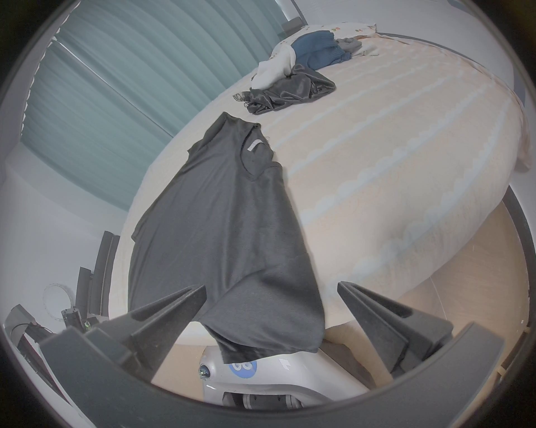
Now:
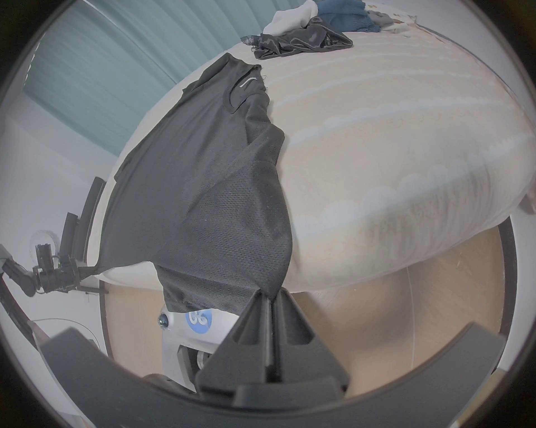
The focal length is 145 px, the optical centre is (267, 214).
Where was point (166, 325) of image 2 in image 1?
[207, 376]
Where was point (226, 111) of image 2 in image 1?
[245, 178]
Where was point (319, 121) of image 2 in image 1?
[333, 188]
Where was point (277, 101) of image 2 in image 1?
[289, 168]
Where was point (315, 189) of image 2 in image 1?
[344, 252]
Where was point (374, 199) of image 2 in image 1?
[387, 251]
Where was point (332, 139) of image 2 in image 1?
[348, 205]
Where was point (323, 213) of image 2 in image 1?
[354, 269]
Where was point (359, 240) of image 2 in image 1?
[381, 282]
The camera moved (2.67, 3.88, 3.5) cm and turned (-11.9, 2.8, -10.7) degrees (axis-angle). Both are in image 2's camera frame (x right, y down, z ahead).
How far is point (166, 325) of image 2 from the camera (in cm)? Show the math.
In image 1: (207, 376)
Lens distortion: too large to triangulate
Estimated depth ≈ 31.7 cm
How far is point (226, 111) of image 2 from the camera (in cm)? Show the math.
In image 1: (245, 178)
Lens distortion: too large to triangulate
Estimated depth ≈ 18.4 cm
